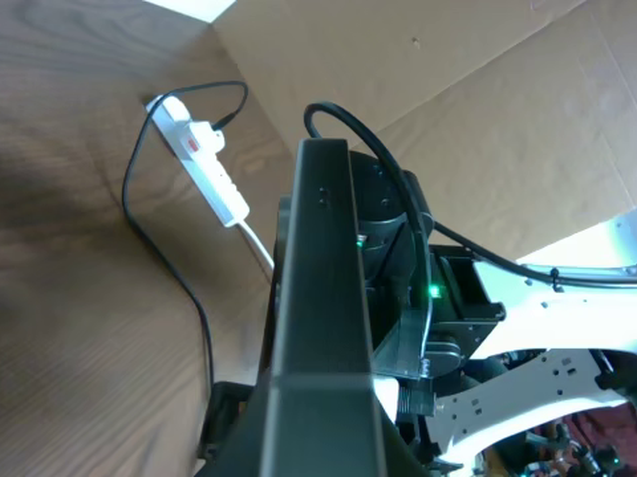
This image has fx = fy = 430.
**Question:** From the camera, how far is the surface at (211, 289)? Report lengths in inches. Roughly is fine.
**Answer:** Somewhere near 21 in.

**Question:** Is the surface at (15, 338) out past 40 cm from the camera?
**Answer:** nope

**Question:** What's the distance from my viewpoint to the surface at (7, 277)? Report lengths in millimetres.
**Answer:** That's 333 mm.

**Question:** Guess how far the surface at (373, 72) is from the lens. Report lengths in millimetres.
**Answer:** Approximately 917 mm.

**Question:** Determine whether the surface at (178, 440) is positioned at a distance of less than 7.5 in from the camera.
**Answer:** nope

